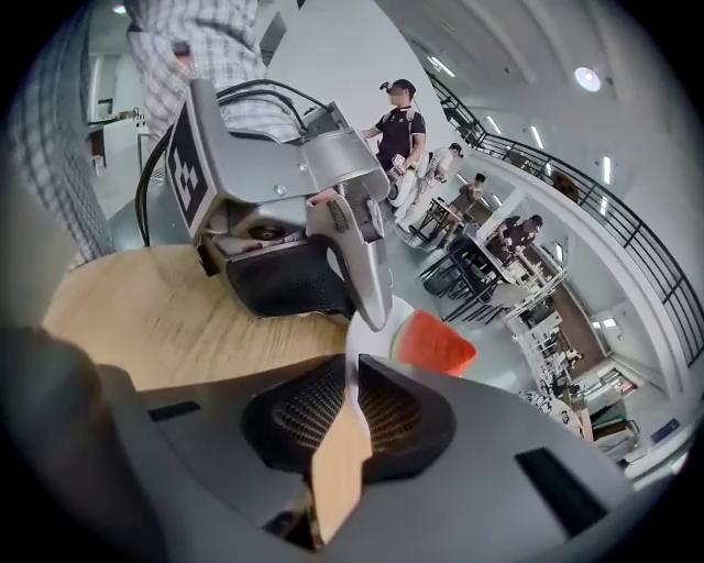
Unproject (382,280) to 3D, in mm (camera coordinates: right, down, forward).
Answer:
(23, 5, 127)

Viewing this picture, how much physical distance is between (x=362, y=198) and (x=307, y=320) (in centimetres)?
11.1

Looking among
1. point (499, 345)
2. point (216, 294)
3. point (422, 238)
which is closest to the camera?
point (216, 294)

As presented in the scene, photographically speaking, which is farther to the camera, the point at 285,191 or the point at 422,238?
the point at 422,238

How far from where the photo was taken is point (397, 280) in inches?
62.65

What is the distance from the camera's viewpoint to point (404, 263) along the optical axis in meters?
1.913

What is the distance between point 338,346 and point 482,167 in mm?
5708

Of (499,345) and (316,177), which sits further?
(499,345)

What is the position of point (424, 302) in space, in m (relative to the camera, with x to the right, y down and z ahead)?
(0.716, 0.279, 1.568)

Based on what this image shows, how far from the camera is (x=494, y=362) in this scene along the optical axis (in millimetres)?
1558

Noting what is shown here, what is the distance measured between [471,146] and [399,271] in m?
5.126

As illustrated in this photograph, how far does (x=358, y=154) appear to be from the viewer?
0.102 metres

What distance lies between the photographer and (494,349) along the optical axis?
174.9cm

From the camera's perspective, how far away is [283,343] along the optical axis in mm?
112

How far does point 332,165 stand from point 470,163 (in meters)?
5.861

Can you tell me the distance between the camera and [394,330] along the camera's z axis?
164mm

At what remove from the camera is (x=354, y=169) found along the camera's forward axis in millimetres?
101

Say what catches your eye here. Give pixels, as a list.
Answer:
- wedge (435,343)
